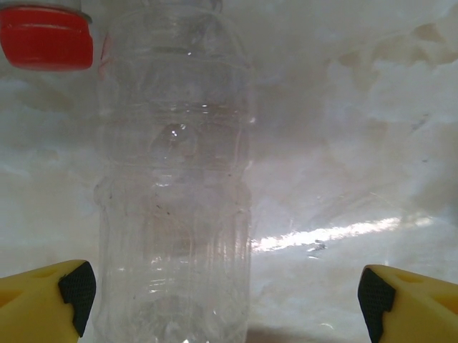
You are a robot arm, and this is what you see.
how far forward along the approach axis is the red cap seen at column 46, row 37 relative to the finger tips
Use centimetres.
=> 3.9 centimetres
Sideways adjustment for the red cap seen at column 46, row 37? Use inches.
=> left 2.5 inches
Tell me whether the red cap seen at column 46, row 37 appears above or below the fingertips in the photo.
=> above
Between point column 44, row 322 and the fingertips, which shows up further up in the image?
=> the fingertips
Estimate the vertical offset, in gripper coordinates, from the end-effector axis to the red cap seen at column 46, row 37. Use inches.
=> up 2.8 inches
